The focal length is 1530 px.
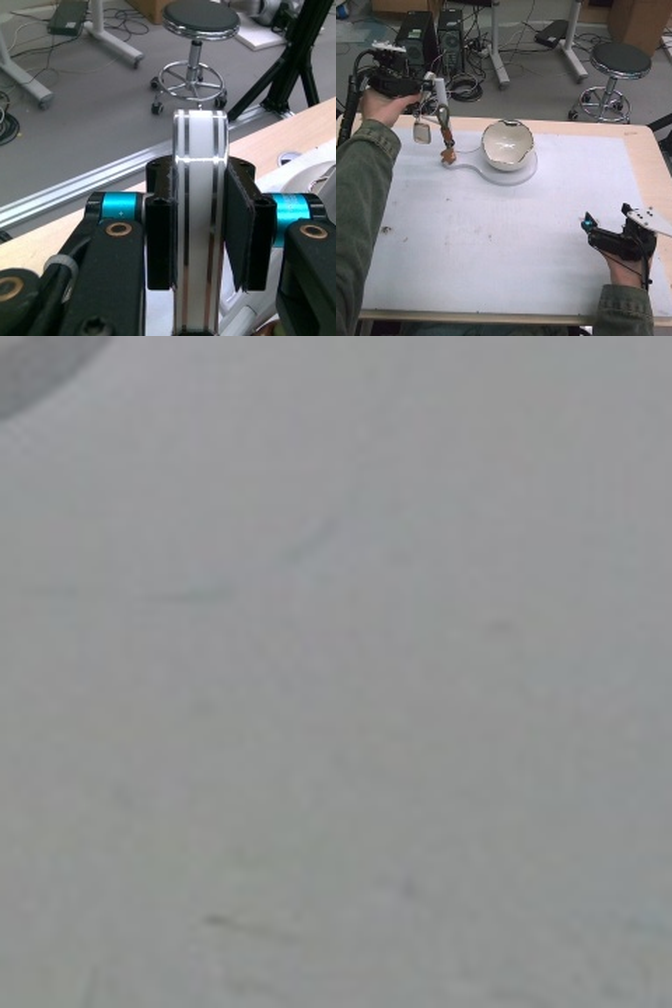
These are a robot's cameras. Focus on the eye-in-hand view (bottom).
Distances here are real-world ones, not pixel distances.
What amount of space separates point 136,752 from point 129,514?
0.064m

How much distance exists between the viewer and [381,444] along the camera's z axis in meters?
0.294

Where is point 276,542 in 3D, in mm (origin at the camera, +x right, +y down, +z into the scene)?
(-11, -23, 273)

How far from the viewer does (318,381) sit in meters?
0.314

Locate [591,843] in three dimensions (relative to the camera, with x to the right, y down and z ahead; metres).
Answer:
(0.035, 0.023, 0.217)

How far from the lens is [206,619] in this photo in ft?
0.842

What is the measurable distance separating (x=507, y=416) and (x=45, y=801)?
126 millimetres

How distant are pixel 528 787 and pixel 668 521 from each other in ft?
0.231

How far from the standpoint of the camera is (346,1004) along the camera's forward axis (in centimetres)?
19.8

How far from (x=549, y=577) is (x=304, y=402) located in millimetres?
74

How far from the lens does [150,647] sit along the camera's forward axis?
25.2 cm

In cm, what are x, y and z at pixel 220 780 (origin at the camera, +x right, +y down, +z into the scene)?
(-1.8, 1.6, 22.9)

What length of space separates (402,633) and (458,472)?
0.155ft

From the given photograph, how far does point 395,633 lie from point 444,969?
0.222ft

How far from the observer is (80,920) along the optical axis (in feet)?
0.689

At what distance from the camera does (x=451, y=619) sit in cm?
25.4

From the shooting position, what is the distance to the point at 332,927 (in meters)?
0.208

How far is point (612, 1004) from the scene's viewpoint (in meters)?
0.197
